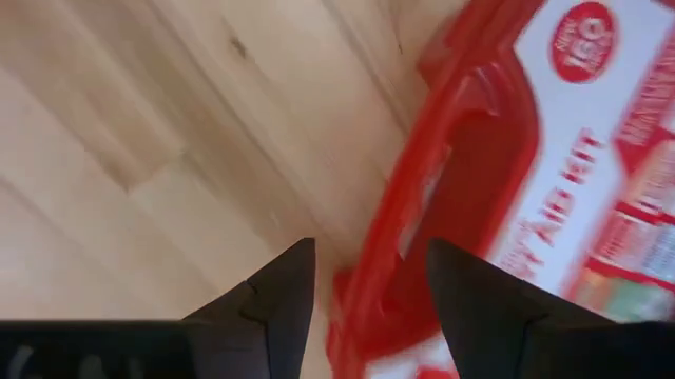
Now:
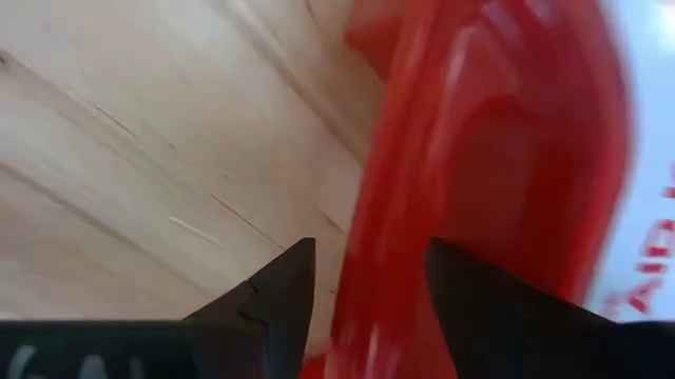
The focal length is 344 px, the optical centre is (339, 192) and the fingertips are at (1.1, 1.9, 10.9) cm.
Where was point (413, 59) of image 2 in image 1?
[441, 86]
